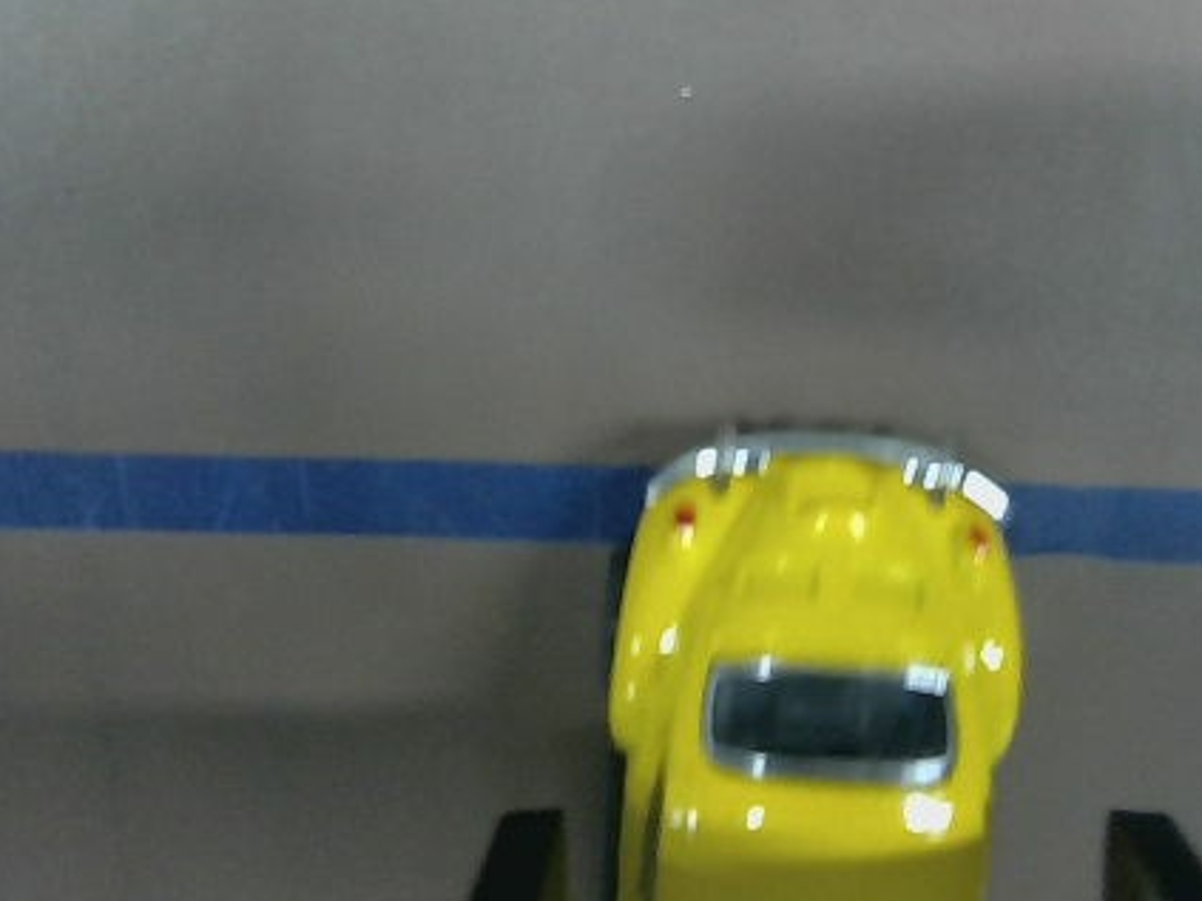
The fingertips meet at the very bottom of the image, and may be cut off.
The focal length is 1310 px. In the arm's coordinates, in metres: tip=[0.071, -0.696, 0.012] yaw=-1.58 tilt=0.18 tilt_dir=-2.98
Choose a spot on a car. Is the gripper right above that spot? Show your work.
Car: at (816, 643)
Where the gripper would land: (828, 877)
Gap right in the picture ~ -0.002 m
Gap up in the picture ~ 0.037 m
Picture right, in the arm's axes = (cos(yaw), sin(yaw)) = (cos(-1.58), sin(-1.58)) = (-0.009, -1.000)
Picture up, in the arm's axes = (-sin(yaw), cos(yaw)) = (1.000, -0.009)
Move = gap right * picture right + gap up * picture up = -0.002 * (-0.009, -1.000) + 0.037 * (1.000, -0.009) = (0.037, 0.002) m
Goal = tip + move = (0.071, -0.696) + (0.037, 0.002) = (0.108, -0.694) m
Length of the move = sqrt(0.037**2 + 0.002**2) = 0.037 m
Lined up (within 0.02 m)? 0.037 >= 0.02, so no
